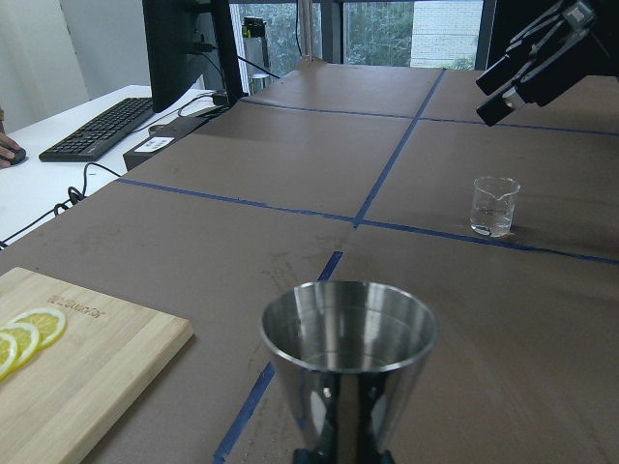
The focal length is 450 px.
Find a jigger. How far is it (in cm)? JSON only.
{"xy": [349, 343], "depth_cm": 18.9}
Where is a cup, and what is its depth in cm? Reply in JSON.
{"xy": [495, 217], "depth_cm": 52.2}
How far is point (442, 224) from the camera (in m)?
0.556
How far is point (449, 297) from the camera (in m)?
0.446
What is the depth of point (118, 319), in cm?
41.7
